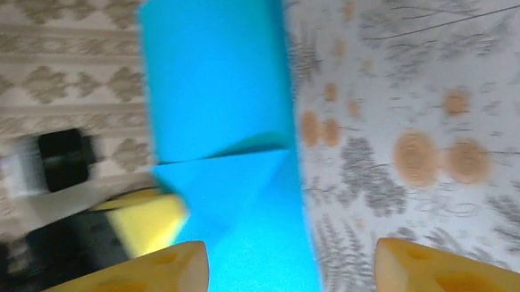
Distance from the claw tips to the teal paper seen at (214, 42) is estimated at 13.4cm.
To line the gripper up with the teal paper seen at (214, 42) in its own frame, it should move 4.0cm to the left and 3.1cm up.
